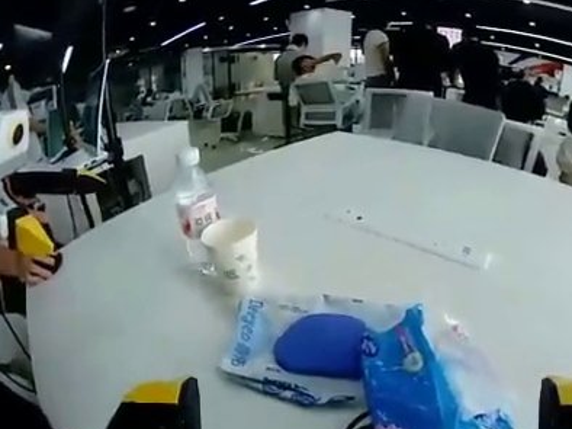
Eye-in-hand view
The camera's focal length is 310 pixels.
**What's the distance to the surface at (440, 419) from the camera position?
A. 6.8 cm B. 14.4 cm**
B

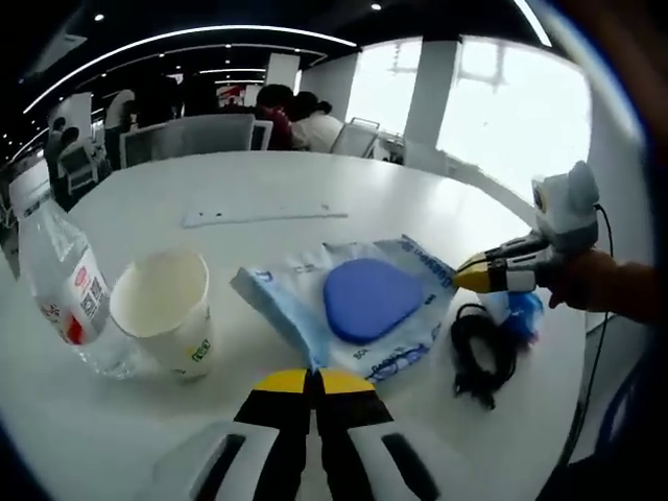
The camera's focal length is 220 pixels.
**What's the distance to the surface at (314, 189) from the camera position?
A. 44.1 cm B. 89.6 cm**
A

